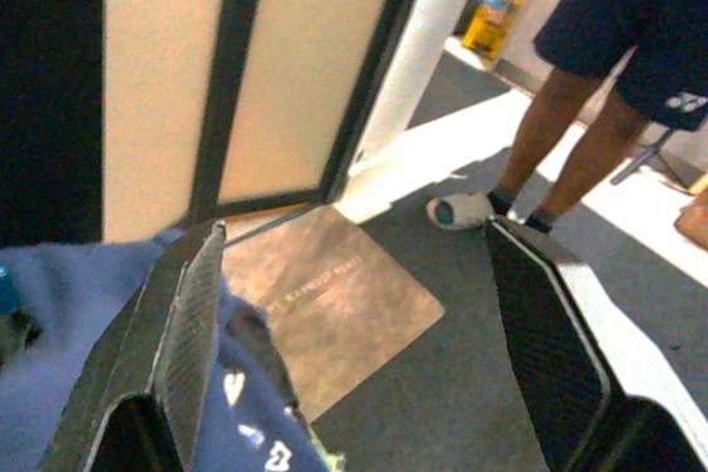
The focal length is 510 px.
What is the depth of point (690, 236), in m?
1.482
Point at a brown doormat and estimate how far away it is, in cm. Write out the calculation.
Location: (335, 310)
Endpoints: (271, 229), (379, 368)
Size in pixels = sqrt((379 - 271)^2 + (368 - 229)^2) = 176 px
Real size ≈ 35.4 cm
Depth = focal length * real size / size in pixels = 510 * 35.4 / 176 = 102.6 cm
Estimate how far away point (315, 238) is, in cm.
111.0
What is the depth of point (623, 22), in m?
0.924
